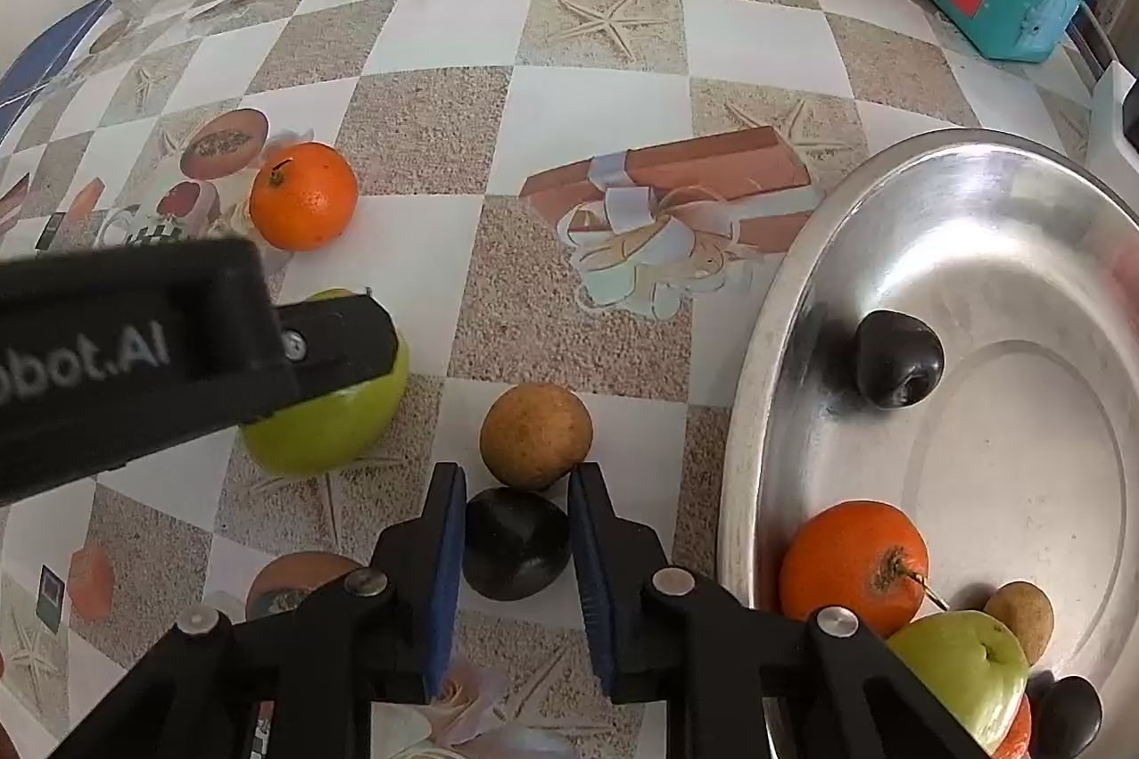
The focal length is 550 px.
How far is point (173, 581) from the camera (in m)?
0.138
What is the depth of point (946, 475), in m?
0.113
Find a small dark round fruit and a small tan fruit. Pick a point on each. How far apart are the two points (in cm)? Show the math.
Small dark round fruit: pixel (515, 533), depth ≈ 11.4 cm
Small tan fruit: pixel (535, 436), depth ≈ 11.8 cm
Offset in the image plane ≈ 2.2 cm
Depth offset = 11.8 − 11.4 = 0.4 cm
Straight-line distance = √(offset in the image plane² + depth offset²) = √(2.2² + 0.4²) = 2.2 cm
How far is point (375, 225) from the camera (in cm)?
17.3
